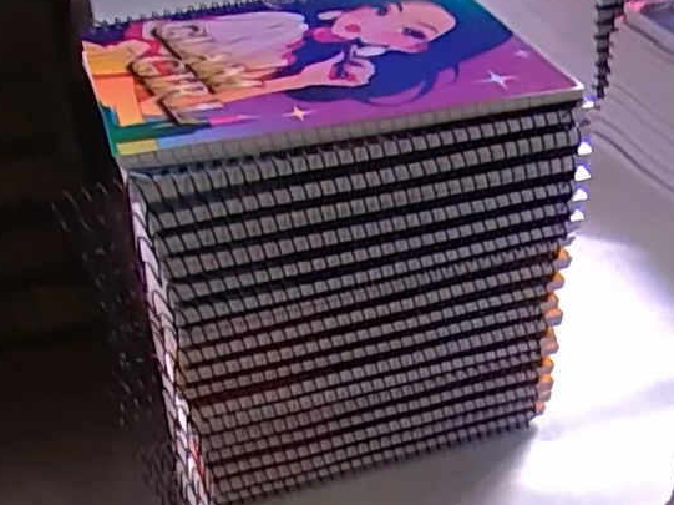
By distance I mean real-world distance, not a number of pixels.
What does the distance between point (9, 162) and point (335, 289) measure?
1135 mm

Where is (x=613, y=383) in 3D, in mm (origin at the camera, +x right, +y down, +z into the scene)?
(177, 84, 493)

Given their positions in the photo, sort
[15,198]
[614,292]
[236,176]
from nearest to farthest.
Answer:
[236,176]
[614,292]
[15,198]

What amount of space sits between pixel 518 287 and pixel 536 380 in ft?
0.235

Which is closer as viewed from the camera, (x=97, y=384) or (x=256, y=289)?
(x=256, y=289)

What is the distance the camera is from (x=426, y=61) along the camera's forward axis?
0.357 meters

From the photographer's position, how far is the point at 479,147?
1.105 feet

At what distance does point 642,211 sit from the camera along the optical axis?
71.8 cm

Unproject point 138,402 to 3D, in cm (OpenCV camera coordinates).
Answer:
(-37.0, 28.0, 146.8)

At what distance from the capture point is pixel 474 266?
0.374 m

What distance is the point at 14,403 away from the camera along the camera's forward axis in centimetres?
149.6

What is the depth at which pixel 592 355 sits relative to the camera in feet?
1.669

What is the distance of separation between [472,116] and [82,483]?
4.251ft

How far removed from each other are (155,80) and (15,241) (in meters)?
1.207

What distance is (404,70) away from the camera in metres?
0.350

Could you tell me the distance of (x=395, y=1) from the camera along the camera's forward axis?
0.423 meters

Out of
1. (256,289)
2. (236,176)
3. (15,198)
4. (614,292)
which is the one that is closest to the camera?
(236,176)

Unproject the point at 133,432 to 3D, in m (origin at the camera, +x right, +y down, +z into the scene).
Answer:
(-0.370, 0.328, 1.430)

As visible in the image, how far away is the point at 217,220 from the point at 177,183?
23 mm

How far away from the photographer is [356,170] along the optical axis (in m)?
0.320

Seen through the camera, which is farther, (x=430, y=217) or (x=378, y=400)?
(x=378, y=400)

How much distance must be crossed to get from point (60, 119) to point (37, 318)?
383 mm

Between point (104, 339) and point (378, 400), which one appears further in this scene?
point (104, 339)
